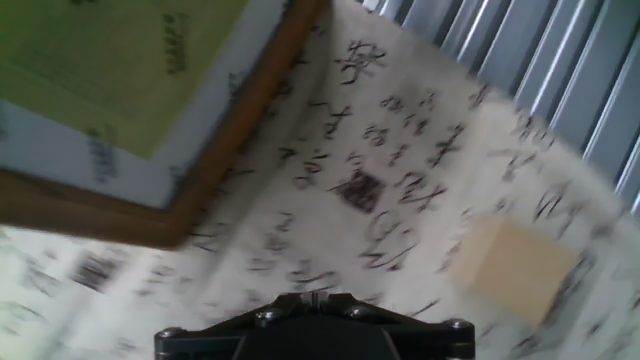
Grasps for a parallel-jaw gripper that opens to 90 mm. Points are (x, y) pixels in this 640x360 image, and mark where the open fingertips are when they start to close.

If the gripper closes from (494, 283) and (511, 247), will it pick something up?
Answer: No

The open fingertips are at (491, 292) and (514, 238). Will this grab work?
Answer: No

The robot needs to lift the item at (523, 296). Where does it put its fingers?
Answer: [[481, 308], [524, 223]]

